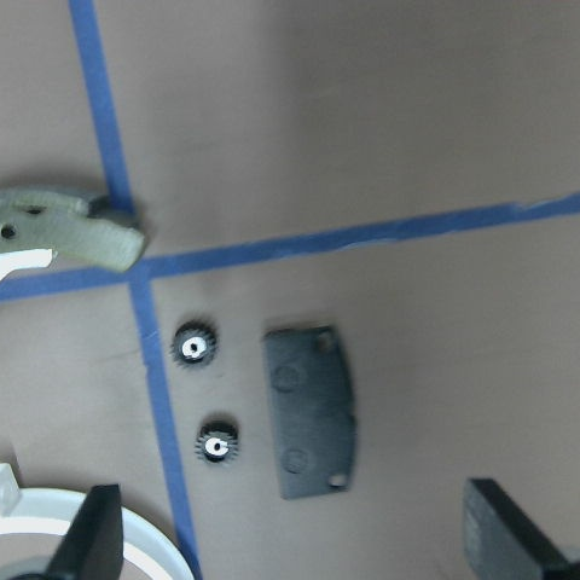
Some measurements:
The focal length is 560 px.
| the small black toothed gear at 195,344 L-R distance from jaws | left: 1.5 in |
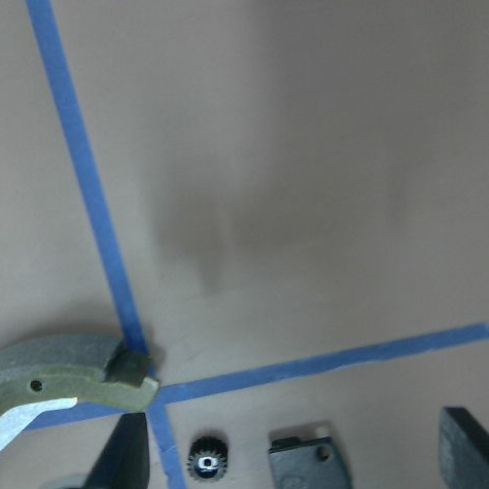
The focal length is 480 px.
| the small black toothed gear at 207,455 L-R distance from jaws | left: 1.4 in |
